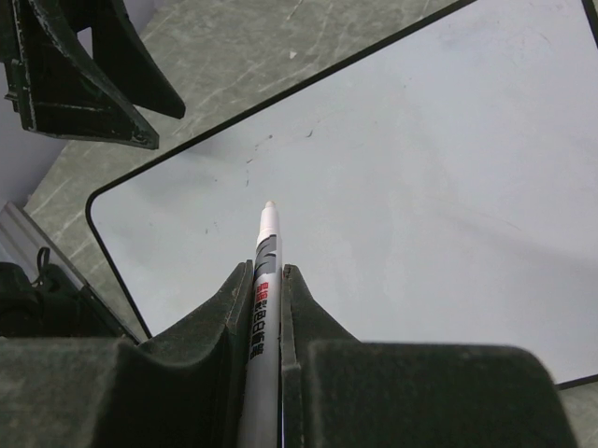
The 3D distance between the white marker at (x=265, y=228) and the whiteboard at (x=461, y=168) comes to 0.194 metres.
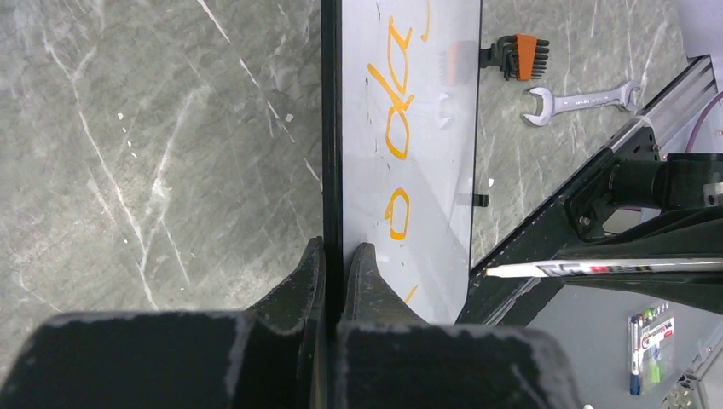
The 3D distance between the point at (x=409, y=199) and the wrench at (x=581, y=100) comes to 0.397 metres.
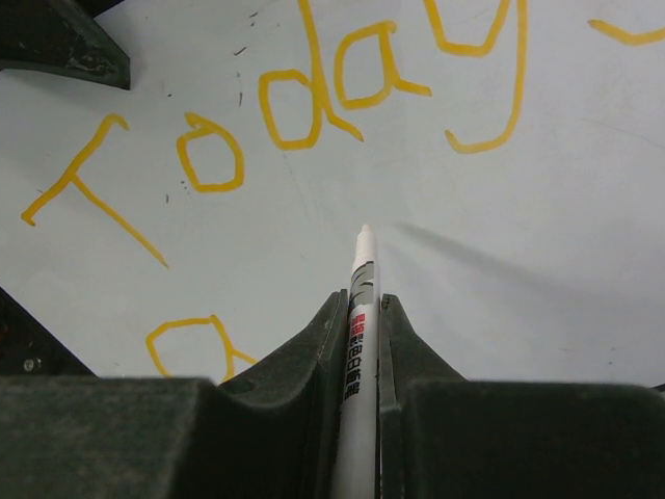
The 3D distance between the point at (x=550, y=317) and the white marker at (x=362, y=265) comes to 0.132 metres.
